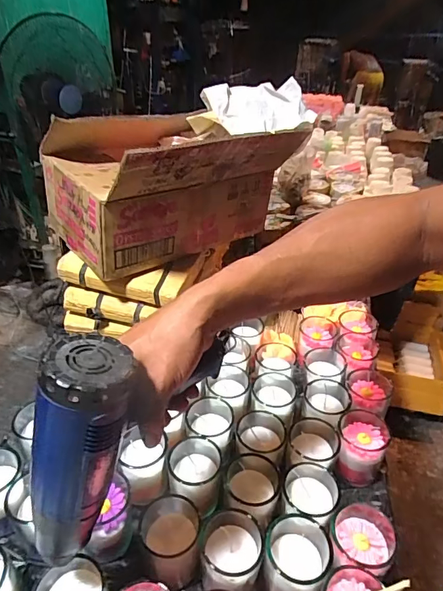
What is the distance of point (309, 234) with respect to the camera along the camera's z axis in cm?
38.2

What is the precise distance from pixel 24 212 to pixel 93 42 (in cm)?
120.1

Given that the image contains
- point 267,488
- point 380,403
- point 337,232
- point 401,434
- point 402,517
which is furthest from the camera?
point 401,434

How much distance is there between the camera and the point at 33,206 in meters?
2.20

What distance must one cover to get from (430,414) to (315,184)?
100.7 centimetres

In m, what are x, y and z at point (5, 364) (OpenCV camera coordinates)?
(-0.924, 0.297, 1.740)

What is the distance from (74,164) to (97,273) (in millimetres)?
178

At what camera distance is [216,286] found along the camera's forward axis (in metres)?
0.36

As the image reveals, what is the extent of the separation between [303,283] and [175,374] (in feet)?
0.47

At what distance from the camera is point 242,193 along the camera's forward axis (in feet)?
2.33

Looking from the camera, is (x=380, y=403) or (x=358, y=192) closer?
(x=380, y=403)

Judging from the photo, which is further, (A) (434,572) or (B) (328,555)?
(A) (434,572)

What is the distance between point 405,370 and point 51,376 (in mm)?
1676

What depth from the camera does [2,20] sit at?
1536 millimetres

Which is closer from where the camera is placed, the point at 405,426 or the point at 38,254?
the point at 405,426

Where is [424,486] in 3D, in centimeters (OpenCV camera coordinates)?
(67.4, 63.3, 135.2)

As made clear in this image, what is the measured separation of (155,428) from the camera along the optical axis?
1.122ft

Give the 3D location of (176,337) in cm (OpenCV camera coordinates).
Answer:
(-3.8, 3.6, 34.1)

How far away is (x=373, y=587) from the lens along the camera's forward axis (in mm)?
437

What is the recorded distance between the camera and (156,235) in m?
0.63

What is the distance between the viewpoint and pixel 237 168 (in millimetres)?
652

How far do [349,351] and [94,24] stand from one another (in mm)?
2001

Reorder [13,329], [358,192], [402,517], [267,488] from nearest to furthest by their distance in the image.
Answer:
[267,488] → [358,192] → [402,517] → [13,329]
